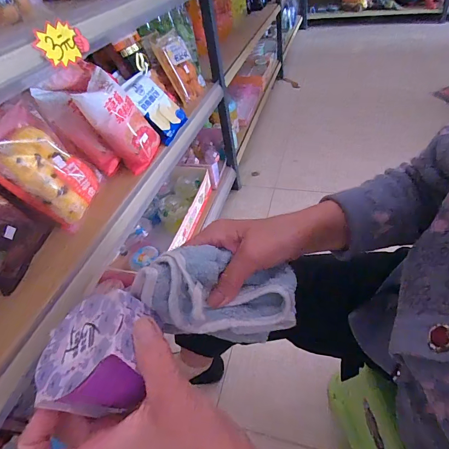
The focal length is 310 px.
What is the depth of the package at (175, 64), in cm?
87.3
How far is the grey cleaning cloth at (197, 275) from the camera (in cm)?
27.7
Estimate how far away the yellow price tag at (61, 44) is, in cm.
41.8
